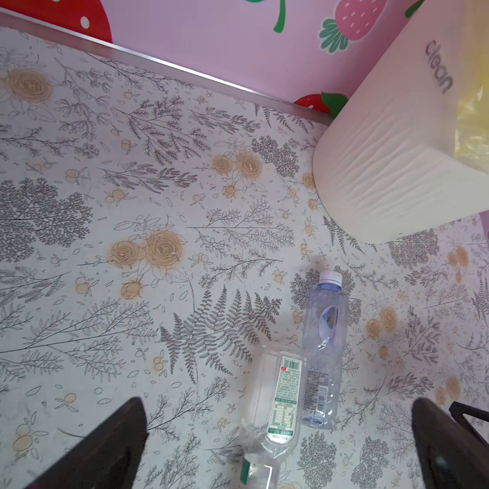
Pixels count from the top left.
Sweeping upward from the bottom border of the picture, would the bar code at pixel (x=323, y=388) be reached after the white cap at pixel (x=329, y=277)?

no

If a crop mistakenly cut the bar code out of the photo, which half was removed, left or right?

right

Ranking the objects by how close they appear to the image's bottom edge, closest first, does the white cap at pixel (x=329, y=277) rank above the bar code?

no

